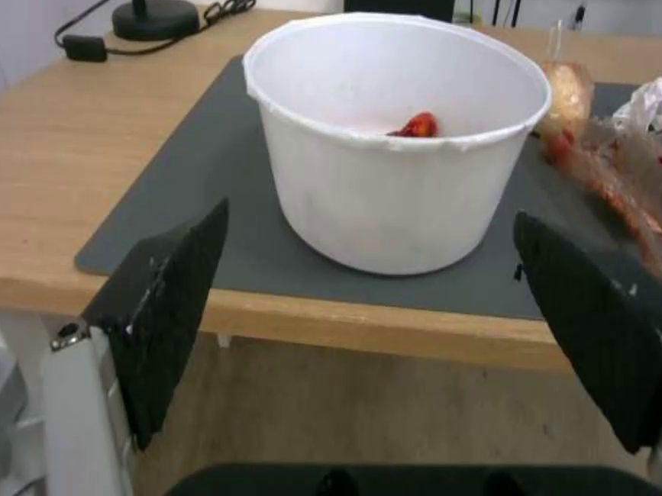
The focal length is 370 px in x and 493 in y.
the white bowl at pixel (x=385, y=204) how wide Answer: 20.3 cm
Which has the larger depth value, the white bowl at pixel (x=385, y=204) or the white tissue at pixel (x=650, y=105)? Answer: the white tissue
